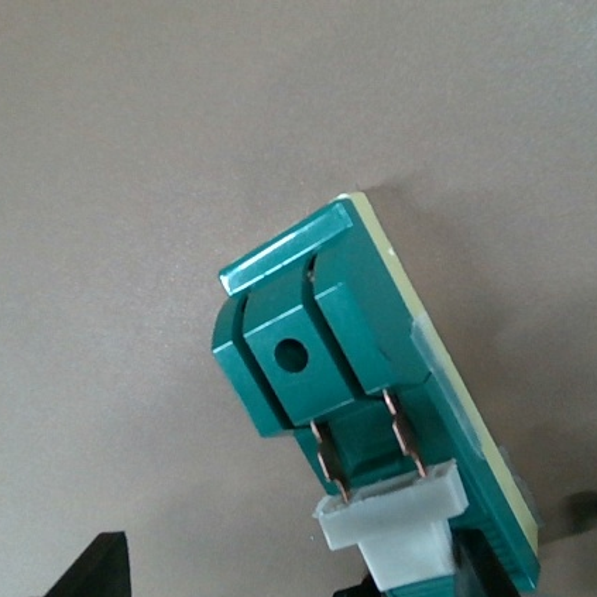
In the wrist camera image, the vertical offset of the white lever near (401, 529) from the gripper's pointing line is 0.016 m up.
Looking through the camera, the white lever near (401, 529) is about 0.136 m away.
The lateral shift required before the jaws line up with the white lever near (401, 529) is 0.029 m to the right.
